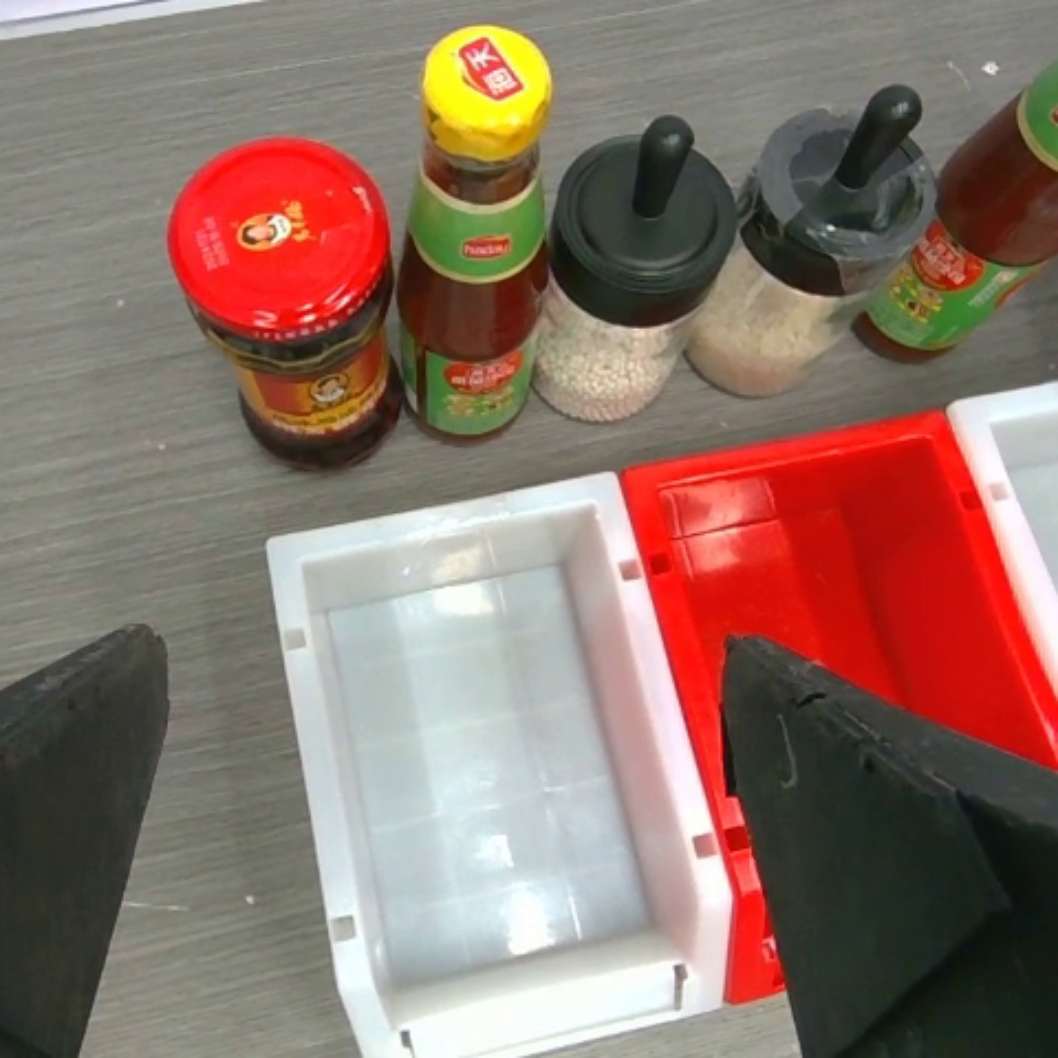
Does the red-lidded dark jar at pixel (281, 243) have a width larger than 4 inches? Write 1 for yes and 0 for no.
0
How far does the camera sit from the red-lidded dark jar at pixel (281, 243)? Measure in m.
0.279 metres
